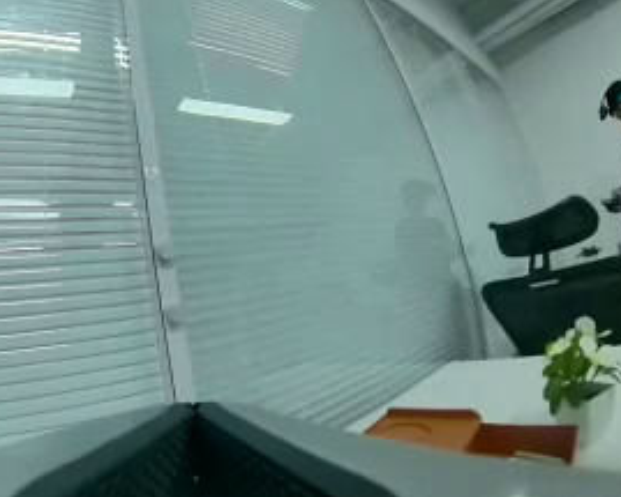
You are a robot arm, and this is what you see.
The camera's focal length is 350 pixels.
**Question:** What depth would a depth sensor at the camera report for the orange box at (472,435)?
**Answer:** roughly 412 mm

**Question:** Who is nearer to the camera, pixel (12,197) or pixel (280,183)?
**Answer:** pixel (12,197)

**Question:** Estimate the real-world distance between the orange box at (472,435) and pixel (1,193).
**Answer:** roughly 692 mm

**Question:** If I drew a straight line from pixel (12,197) to pixel (398,368), how long would it be?
**Answer:** roughly 883 mm

